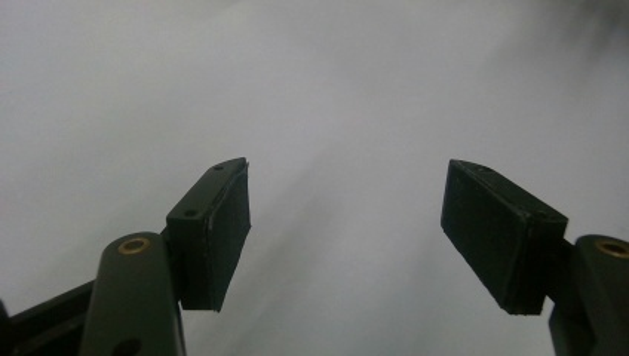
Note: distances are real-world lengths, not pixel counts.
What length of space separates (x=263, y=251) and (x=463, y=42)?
21.6 cm

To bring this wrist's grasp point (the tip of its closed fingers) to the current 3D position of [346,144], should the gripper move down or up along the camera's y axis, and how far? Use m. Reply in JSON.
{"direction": "up", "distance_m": 0.021}

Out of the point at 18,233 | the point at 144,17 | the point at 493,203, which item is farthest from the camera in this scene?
the point at 144,17

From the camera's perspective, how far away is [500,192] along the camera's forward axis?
8.1 centimetres

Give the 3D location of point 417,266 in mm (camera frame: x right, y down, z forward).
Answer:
(52, 45, 163)

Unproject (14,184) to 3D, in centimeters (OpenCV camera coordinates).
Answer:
(-13.6, 0.3, 14.5)

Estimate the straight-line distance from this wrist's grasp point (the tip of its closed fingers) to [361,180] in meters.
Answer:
0.069

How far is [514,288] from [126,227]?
150mm

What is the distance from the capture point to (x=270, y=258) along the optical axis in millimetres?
152

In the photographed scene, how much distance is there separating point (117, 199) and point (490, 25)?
0.290m

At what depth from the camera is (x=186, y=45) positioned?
0.196 metres

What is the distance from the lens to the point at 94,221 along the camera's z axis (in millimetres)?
144

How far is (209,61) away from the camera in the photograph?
19.4 centimetres

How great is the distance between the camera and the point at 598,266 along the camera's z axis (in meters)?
0.061

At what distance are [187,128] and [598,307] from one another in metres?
0.173

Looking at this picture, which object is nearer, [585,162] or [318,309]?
[318,309]

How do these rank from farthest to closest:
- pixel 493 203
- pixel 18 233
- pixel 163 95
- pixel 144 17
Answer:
pixel 144 17, pixel 163 95, pixel 18 233, pixel 493 203

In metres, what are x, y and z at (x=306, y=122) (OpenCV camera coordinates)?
(-0.005, -0.033, 0.188)

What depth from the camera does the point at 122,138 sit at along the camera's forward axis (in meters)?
0.164

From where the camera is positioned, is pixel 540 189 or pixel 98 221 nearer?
pixel 98 221

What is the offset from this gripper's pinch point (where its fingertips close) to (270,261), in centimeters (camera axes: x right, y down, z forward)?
(-3.0, 3.7, 4.0)

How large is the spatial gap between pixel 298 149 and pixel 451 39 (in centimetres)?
15.7

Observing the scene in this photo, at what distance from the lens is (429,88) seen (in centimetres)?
21.7

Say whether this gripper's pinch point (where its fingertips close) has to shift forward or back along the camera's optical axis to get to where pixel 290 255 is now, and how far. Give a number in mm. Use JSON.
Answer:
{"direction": "forward", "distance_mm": 43}

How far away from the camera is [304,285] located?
0.149 meters

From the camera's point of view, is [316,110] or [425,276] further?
[316,110]

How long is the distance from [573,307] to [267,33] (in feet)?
0.685
